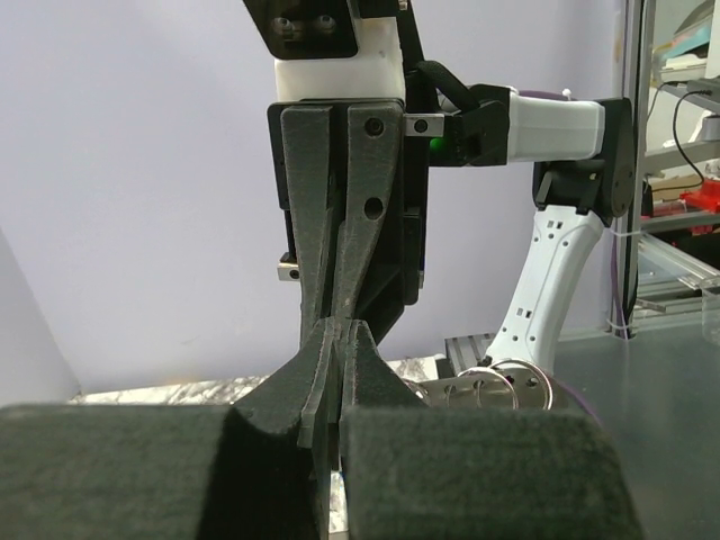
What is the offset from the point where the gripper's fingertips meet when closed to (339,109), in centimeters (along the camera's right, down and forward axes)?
(-0.4, -8.9, 3.8)

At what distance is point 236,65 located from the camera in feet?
2.12

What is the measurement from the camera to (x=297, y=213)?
0.19 m

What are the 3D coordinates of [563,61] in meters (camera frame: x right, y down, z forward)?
(0.287, -0.308, 0.629)

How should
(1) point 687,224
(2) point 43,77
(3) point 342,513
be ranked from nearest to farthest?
(3) point 342,513
(2) point 43,77
(1) point 687,224

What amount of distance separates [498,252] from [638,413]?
1.027ft

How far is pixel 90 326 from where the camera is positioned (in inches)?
33.01

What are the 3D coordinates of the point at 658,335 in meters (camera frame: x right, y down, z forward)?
(0.498, 0.102, 0.737)

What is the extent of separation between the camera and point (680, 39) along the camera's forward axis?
306.8 centimetres

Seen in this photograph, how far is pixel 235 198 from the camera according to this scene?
0.73 m

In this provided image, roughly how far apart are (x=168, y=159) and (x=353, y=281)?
0.64m

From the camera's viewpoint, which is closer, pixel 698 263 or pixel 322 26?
pixel 322 26

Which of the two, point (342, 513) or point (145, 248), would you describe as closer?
point (342, 513)

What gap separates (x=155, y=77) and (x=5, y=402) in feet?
1.95

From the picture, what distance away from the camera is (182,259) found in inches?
30.63

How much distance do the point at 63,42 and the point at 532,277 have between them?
0.73m

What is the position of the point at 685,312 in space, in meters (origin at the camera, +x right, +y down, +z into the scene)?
(0.581, 0.066, 0.787)

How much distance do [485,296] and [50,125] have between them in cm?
77.4

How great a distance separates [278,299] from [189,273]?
0.17 m

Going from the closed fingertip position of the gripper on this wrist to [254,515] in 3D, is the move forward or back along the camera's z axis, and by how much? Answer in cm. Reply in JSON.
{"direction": "back", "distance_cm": 10.5}

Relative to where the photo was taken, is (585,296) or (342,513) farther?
(585,296)

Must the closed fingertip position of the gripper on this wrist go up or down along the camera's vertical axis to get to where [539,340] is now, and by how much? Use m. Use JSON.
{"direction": "down", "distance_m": 0.050}

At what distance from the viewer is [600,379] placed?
661mm

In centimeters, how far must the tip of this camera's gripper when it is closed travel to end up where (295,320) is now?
68.1

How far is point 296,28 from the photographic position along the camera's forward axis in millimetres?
178

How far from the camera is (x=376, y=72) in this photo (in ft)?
0.62

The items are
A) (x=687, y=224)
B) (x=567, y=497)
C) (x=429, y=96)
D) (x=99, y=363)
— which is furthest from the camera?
(x=687, y=224)
